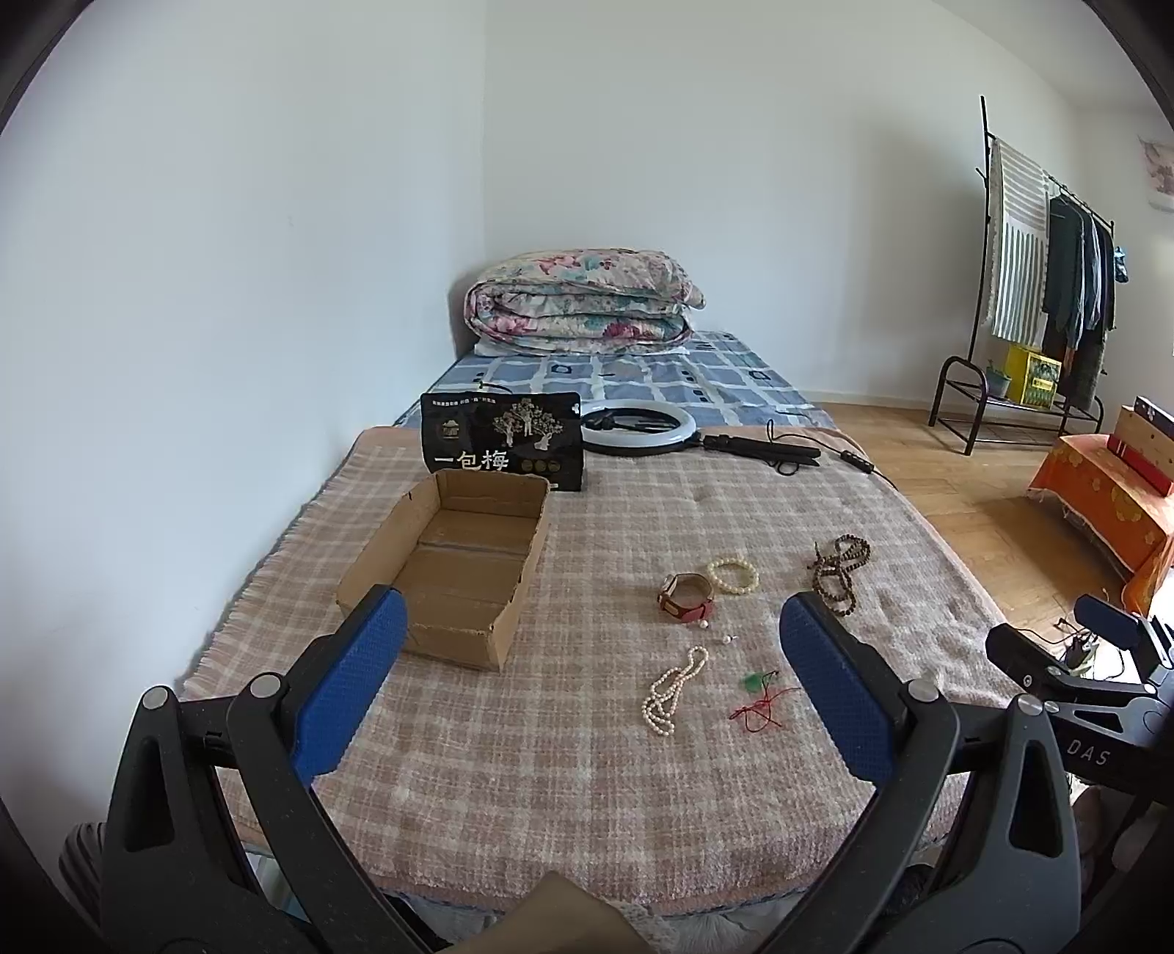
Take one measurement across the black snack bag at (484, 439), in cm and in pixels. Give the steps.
Actual size ≈ 23.2 cm
Opposite edges: (422, 438), (581, 441)
Size in pixels = √((581 - 422)² + (441 - 438)²) = 159 px
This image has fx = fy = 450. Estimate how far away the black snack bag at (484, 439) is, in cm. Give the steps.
Distance = focal length · actual size / size in pixels = 450 · 23.2 / 159 = 65.7 cm
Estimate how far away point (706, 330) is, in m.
1.802
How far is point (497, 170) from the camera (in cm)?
149.7
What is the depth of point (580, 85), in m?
1.328
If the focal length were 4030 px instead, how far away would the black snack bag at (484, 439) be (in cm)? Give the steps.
Distance = focal length · actual size / size in pixels = 4030 · 23.2 / 159 = 588.0 cm
